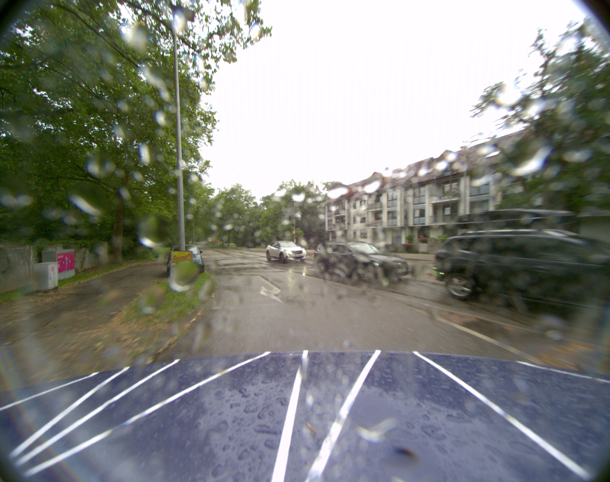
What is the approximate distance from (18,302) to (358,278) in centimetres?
1020

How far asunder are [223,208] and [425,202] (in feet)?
170

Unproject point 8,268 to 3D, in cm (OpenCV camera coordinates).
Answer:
(-1212, 103, 872)

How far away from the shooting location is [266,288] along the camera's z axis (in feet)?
25.9

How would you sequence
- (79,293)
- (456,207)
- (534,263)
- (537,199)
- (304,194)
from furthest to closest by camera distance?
1. (304,194)
2. (456,207)
3. (537,199)
4. (79,293)
5. (534,263)

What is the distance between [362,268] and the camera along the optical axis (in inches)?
314

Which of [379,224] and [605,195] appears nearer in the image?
[605,195]

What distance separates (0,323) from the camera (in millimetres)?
4775

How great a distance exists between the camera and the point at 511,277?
4.33 m

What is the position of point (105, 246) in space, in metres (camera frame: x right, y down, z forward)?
(-18.67, 0.25, 19.91)

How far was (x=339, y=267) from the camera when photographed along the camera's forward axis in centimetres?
886

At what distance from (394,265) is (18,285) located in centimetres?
1587

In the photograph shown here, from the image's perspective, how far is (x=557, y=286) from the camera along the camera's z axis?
3.78m

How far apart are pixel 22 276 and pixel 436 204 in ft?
112

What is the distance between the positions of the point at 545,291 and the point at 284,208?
142 ft

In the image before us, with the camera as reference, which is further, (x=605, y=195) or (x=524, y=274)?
(x=605, y=195)

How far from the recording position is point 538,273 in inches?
158

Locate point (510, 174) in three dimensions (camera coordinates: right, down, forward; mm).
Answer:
(16871, -5657, 17690)

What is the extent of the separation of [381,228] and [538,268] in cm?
3083

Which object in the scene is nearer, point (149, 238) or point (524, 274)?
point (524, 274)

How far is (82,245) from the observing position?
14693 mm

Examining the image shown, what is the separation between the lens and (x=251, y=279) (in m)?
9.70

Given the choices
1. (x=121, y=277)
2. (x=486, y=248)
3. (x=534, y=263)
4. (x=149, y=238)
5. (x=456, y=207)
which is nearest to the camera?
(x=534, y=263)
